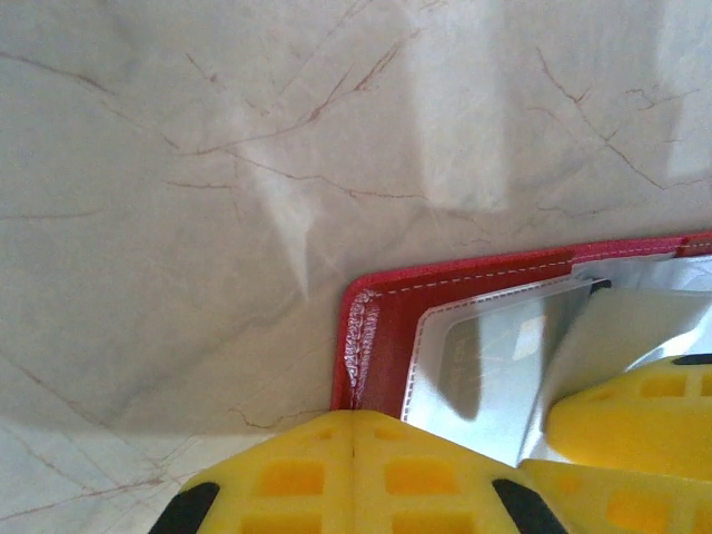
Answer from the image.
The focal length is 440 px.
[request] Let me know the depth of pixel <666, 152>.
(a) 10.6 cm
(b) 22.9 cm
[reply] (a)
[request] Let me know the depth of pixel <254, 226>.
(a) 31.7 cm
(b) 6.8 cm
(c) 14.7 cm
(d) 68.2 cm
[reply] (b)
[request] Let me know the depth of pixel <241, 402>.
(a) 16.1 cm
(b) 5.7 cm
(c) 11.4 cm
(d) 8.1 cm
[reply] (d)
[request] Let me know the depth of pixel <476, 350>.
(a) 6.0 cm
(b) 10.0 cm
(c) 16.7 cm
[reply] (b)
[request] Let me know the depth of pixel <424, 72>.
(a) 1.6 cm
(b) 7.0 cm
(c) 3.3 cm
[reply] (b)
